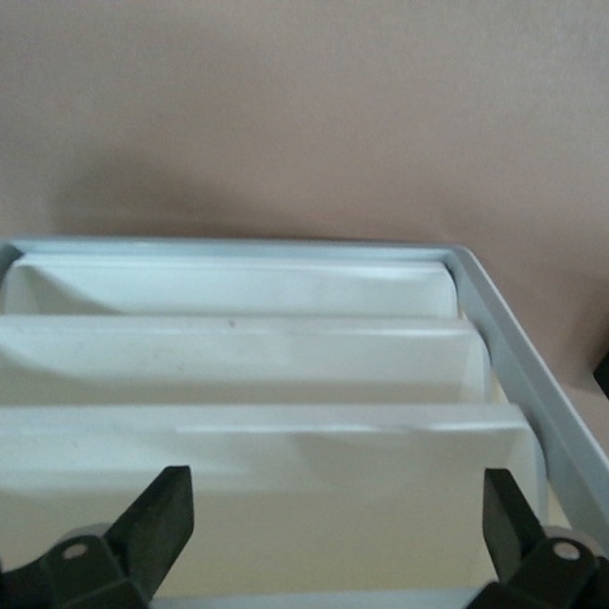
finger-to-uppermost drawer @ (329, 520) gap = 42 millimeters
